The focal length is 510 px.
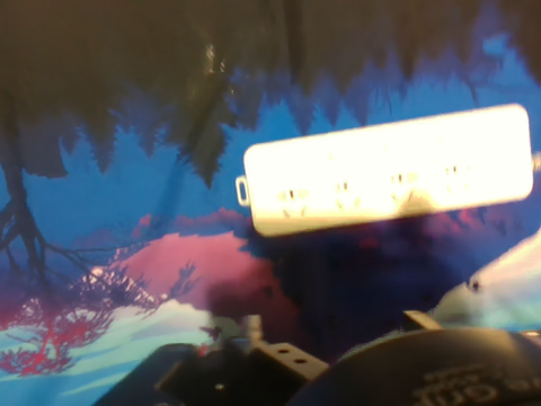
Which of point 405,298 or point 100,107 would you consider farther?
point 405,298

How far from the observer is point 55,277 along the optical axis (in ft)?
1.368

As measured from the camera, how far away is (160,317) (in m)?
0.427

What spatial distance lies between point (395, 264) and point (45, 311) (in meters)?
0.297

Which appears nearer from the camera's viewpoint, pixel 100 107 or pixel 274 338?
pixel 100 107

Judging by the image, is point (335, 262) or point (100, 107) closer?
point (100, 107)

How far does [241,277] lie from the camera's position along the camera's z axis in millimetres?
427

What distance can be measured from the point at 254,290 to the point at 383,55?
218 millimetres

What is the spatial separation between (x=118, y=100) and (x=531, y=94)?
33.2 centimetres

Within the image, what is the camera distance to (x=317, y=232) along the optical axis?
0.426 m

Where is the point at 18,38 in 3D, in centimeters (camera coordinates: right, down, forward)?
(-19.6, -12.7, 38.9)

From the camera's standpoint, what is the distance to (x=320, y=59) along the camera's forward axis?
1.337ft

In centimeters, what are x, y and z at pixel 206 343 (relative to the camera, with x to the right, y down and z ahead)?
(-5.4, 11.9, 43.1)

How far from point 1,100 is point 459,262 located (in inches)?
15.59

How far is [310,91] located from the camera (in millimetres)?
410

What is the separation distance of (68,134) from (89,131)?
0.057 ft

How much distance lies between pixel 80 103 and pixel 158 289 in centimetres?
16.4

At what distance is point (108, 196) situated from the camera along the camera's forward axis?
41.0 centimetres

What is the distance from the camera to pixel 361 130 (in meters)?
0.417

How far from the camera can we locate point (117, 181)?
1.340 feet

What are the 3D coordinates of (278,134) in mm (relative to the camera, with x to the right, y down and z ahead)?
(7, -55, 412)
